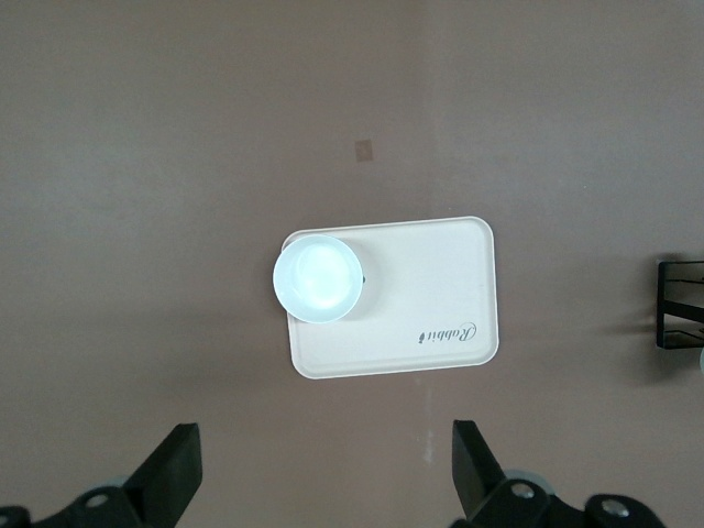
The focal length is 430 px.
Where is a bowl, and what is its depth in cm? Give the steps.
Position in the image: (319, 277)
Opposite edges: (273, 278), (363, 278)
Span in the image = 363 - 273 = 90 px
Physical span ≈ 12.0 cm
Distance from the camera = focal length · physical span / span in the image = 430 · 12.0 / 90 = 57.3 cm
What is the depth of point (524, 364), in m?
0.64
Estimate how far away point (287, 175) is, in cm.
60.8
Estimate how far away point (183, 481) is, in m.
0.14
